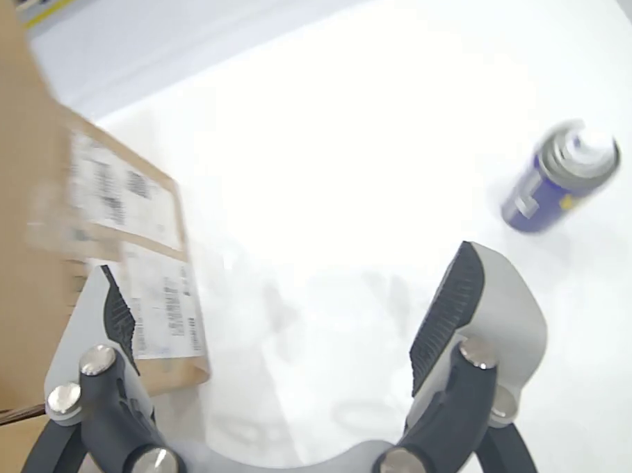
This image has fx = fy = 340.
Width of the spray can at 555,185 greater than 2 cm? (Y/N)
Y

What's the camera depth reading for the spray can at 555,185? (Unit: centimetres)
Close to 20.0 cm.

